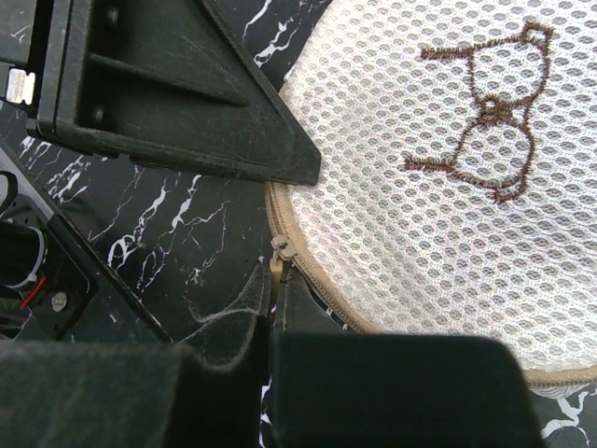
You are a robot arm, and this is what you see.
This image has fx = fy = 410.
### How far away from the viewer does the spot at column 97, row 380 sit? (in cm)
3.1 centimeters

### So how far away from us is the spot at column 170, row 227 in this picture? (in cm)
36.0 centimeters

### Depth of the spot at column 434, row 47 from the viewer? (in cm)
13.7 centimeters

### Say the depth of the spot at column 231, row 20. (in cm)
40.6 centimeters

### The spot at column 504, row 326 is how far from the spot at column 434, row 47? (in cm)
9.4 centimeters

